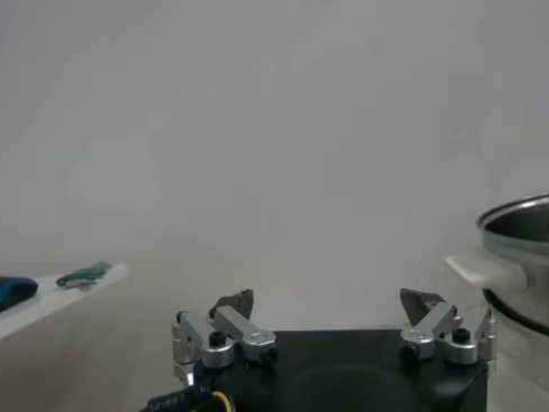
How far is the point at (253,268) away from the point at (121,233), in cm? 24.8 cm
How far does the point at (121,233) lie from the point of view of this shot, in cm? 69.1 cm
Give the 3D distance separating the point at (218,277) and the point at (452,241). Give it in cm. 41.9 cm
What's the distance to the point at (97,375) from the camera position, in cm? 74.3 cm
